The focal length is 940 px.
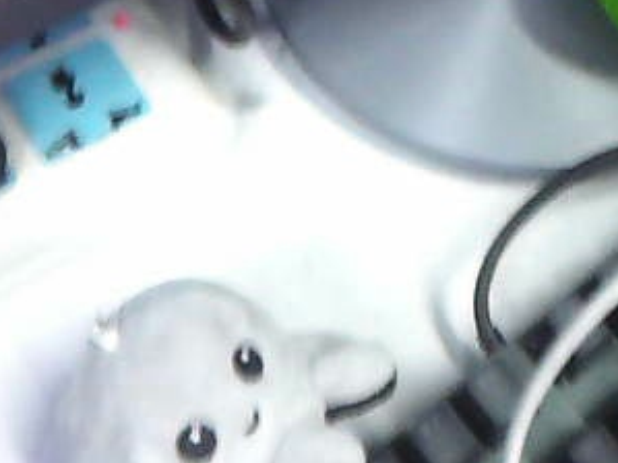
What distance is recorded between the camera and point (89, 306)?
30.2 cm

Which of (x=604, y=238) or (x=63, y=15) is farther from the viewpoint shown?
(x=604, y=238)

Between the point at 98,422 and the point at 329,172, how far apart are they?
0.405 ft

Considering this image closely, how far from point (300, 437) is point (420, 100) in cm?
12.8

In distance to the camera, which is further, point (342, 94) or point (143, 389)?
point (342, 94)

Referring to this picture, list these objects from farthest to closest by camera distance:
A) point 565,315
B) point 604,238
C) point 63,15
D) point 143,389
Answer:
point 604,238 → point 565,315 → point 143,389 → point 63,15

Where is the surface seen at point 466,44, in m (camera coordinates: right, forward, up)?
(0.054, 0.317, 0.065)

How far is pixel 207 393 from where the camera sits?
0.722 feet

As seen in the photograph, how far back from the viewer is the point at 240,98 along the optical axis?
1.082 feet

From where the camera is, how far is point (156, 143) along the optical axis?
291 mm

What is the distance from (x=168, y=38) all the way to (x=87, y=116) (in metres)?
0.04

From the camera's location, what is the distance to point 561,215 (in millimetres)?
303

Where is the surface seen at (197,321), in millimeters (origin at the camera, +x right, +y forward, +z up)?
(-25, 226, -21)

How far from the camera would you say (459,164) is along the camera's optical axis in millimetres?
308

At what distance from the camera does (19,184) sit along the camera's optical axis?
0.28 meters

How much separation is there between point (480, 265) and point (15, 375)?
142 mm

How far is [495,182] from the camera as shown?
31.0 cm
